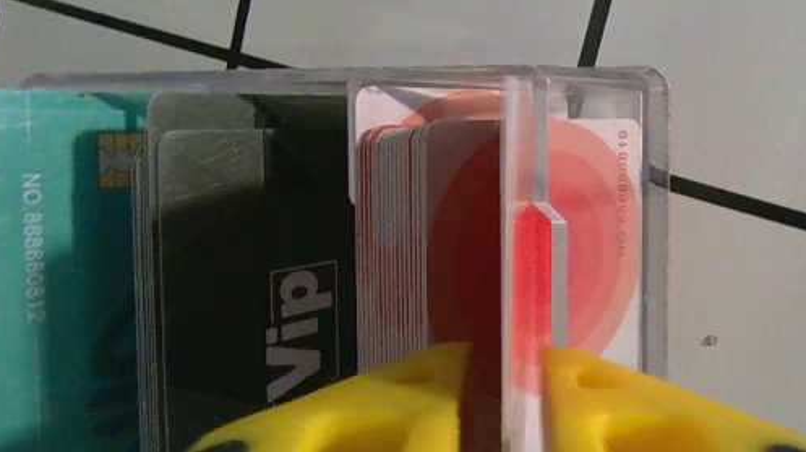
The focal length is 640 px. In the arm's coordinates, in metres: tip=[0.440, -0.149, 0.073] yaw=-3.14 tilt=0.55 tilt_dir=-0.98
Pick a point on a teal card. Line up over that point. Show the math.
Teal card: pixel (54, 289)
Spot straight below the gripper: (547, 333)
Gap right in the image ≈ -0.087 m
Gap up in the image ≈ 0.007 m
Image right, in the arm's axes = (cos(yaw), sin(yaw)) = (cos(-3.14), sin(-3.14)) = (-1.000, -0.002)
Image up, in the arm's axes = (-sin(yaw), cos(yaw)) = (0.002, -1.000)
Move = gap right × image right + gap up × image up = -0.087 × (-1.000, -0.002) + 0.007 × (0.002, -1.000) = (0.087, -0.007) m
New position = tip + move = (0.440, -0.149) + (0.087, -0.007) = (0.527, -0.156) m
Length of the move = √(0.087² + (-0.007)²) = 0.087 m
Lined up before moving (within 0.02 m)? 0.087 ≥ 0.02, so no
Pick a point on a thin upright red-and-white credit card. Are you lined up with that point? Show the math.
Thin upright red-and-white credit card: pixel (534, 289)
Spot straight below the gripper: (547, 333)
Gap right in the image ≈ -0.001 m
Gap up in the image ≈ 0.009 m
Image right, in the arm's axes = (cos(yaw), sin(yaw)) = (cos(-3.14), sin(-3.14)) = (-1.000, -0.002)
Image up, in the arm's axes = (-sin(yaw), cos(yaw)) = (0.002, -1.000)
Move = gap right × image right + gap up × image up = -0.001 × (-1.000, -0.002) + 0.009 × (0.002, -1.000) = (0.001, -0.009) m
New position = tip + move = (0.440, -0.149) + (0.001, -0.009) = (0.441, -0.158) m
Length of the move = √(0.001² + (-0.009)²) = 0.009 m
Lined up (within 0.02 m)? 0.009 < 0.02, so yes
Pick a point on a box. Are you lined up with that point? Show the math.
Box: pixel (654, 144)
Spot straight below the gripper: (547, 333)
Gap right in the image ≈ 0.015 m
Gap up in the image ≈ 0.034 m
Image right, in the arm's axes = (cos(yaw), sin(yaw)) = (cos(-3.14), sin(-3.14)) = (-1.000, -0.002)
Image up, in the arm's axes = (-sin(yaw), cos(yaw)) = (0.002, -1.000)
Move = gap right × image right + gap up × image up = 0.015 × (-1.000, -0.002) + 0.034 × (0.002, -1.000) = (-0.015, -0.034) m
New position = tip + move = (0.440, -0.149) + (-0.015, -0.034) = (0.425, -0.183) m
Length of the move = √((-0.015)² + (-0.034)²) = 0.037 m
Lined up (within 0.02 m)? 0.037 ≥ 0.02, so no
